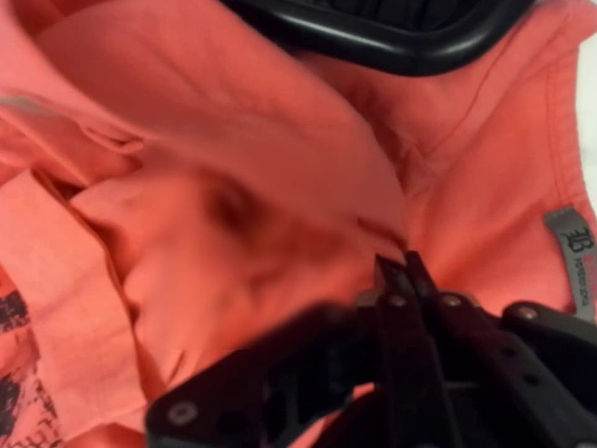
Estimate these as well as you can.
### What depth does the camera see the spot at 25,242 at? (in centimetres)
19

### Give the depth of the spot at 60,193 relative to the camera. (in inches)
7

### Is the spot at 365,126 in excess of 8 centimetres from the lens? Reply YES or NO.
YES

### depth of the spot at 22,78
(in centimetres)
16

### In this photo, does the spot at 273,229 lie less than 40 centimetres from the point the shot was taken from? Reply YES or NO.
YES

